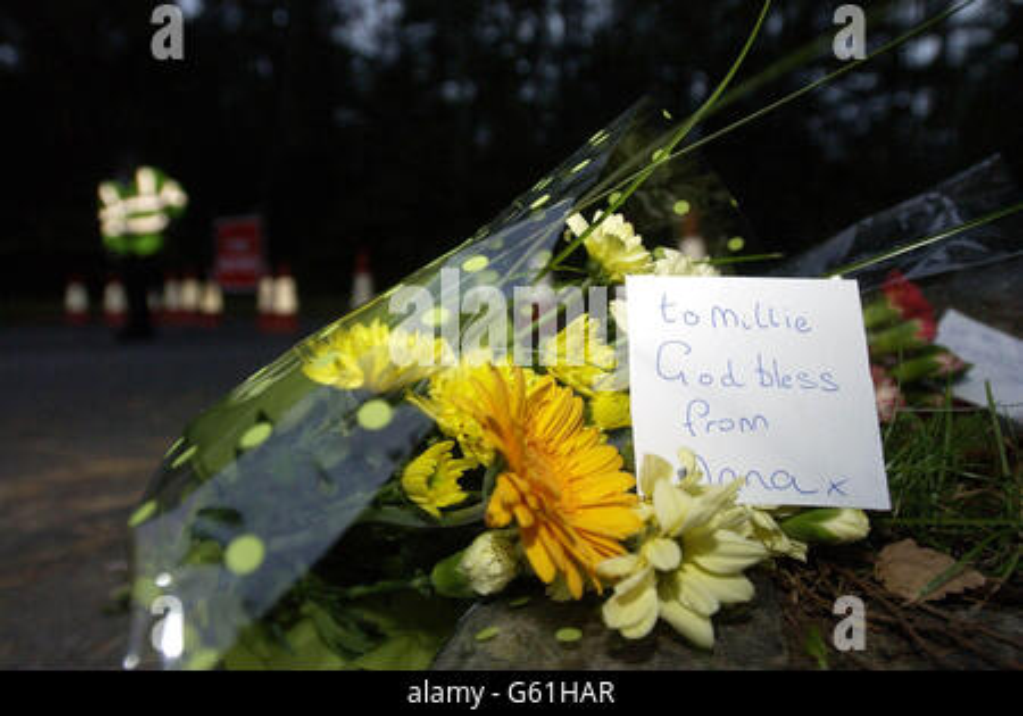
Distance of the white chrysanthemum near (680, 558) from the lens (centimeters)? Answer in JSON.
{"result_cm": 30.5}
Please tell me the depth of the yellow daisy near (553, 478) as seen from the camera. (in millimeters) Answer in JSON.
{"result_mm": 313}
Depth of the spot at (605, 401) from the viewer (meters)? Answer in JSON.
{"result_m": 0.366}
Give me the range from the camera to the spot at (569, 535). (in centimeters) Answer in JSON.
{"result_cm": 30.1}
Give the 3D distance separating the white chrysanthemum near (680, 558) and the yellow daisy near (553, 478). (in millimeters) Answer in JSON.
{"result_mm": 56}
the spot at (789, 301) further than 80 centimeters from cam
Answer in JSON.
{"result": false}
